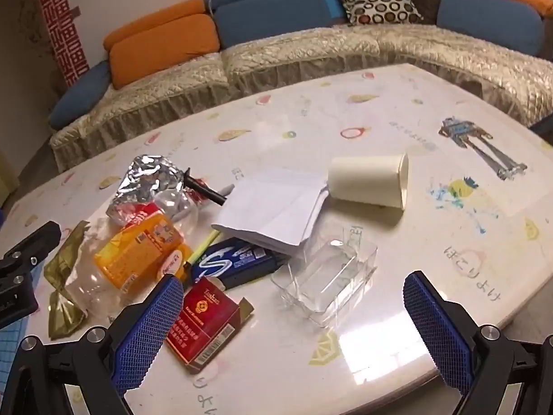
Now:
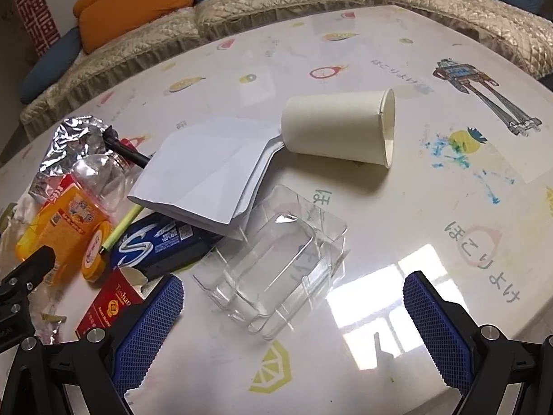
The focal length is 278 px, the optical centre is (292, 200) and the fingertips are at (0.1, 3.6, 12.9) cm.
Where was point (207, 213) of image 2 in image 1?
[283, 238]
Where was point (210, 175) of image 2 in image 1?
[281, 212]
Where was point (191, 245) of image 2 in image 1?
[264, 262]
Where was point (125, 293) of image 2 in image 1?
[214, 295]
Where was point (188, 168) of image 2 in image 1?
[262, 207]
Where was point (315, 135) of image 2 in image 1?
[352, 186]
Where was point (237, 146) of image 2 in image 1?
[298, 192]
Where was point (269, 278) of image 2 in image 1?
[322, 286]
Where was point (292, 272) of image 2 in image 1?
[338, 281]
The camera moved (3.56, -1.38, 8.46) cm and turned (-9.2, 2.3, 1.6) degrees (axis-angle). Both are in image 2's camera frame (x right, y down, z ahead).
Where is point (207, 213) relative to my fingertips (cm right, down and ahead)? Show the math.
Match in image 1: (283, 238)
Lens distortion: small
With the camera's turn undone = (283, 238) rotated by (9.2, -2.3, -1.6) degrees = (272, 194)
Parallax in x = 272 - 207 = 65 px
Pixels from centre = 272 - 292 = -20 px
Depth = (focal length · move right - pixels from centre · move ahead) / parallax = (278 · 3.56 - (-20) · 8.46) / 65 = (989.68 - (-169.2)) / 65 = 1158.88 / 65 = 17.8 cm
Right of the camera ≈ -5.6 cm
Down from the camera ≈ 0.9 cm
From the fingertips = (right, down, depth) - fingertips = (-5.6, 0.9, 17.8) - (0.1, 3.6, 12.9) = (-5.7, -2.7, 4.9) cm
Would closing now pinch that exact spot? no
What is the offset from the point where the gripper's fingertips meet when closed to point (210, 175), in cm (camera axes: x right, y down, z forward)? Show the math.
Match in image 1: (281, 212)
Lens distortion: small
With the camera's turn undone = (281, 212) rotated by (9.2, -2.3, -1.6) degrees = (269, 168)
Parallax in x = 269 - 210 = 59 px
Pixels from centre = 269 - 292 = -23 px
Depth = (focal length · move right - pixels from centre · move ahead) / parallax = (278 · 3.56 - (-23) · 8.46) / 59 = (989.68 - (-194.58)) / 59 = 1184.26 / 59 = 20.1 cm
Right of the camera ≈ -6.1 cm
Down from the camera ≈ -1.8 cm
From the fingertips = (right, down, depth) - fingertips = (-6.1, -1.8, 20.1) - (0.1, 3.6, 12.9) = (-6.2, -5.4, 7.2) cm
Would closing now pinch that exact spot? no
